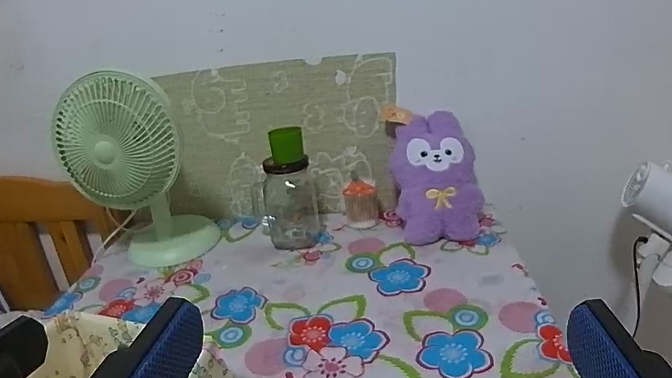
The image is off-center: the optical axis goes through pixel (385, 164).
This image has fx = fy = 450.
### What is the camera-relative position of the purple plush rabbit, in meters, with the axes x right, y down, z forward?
(0.090, 0.038, 0.683)

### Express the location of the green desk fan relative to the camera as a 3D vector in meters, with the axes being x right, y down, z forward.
(-0.376, -0.061, 0.546)

